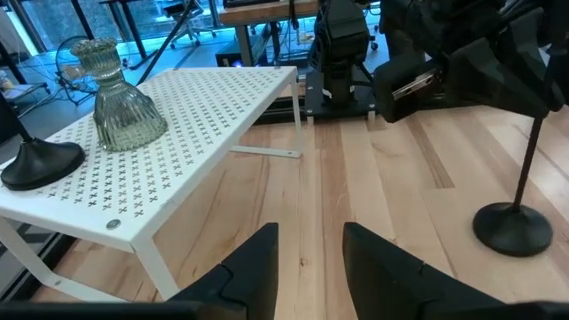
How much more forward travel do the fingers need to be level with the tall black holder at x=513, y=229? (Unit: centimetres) About 18.7 cm
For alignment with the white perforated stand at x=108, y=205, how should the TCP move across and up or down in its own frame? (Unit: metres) 0.142 m left, 0.043 m down
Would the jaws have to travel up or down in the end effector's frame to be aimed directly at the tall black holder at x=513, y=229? Down
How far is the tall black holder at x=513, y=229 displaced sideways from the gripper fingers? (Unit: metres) 0.217 m right
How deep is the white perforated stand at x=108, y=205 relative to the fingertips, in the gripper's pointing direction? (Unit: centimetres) About 12.4 cm
